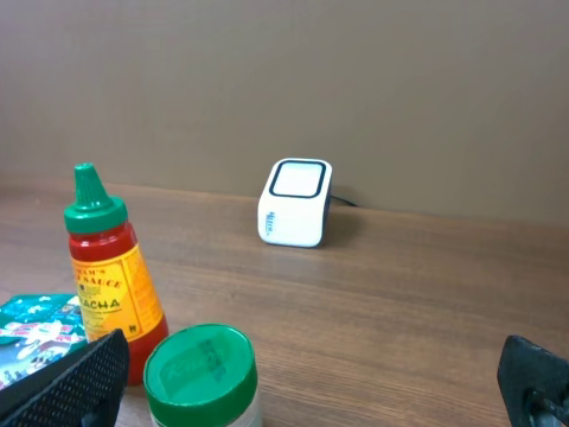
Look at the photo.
Prompt: Going by depth from the camera, is pixel x=63, y=166 the nearer one relative to pixel x=344, y=52?
Response: No

Prompt: Nearer to camera: pixel x=299, y=57, or pixel x=55, y=316?
Response: That's pixel x=55, y=316.

Prompt: How much distance separates the camera from pixel x=490, y=77? Measure in cm.
Response: The camera is 49.6 cm from pixel x=490, y=77.

